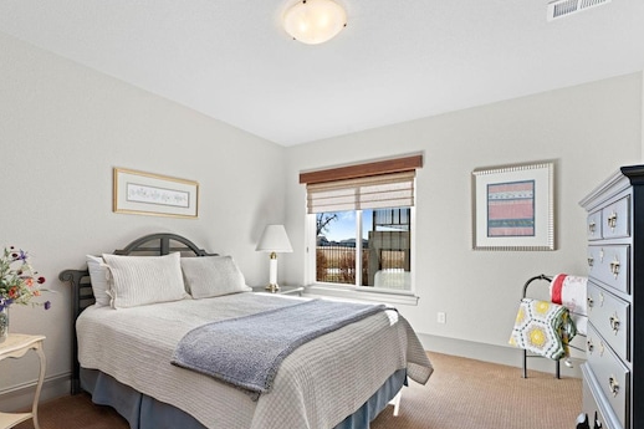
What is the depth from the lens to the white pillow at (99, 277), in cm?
263.7
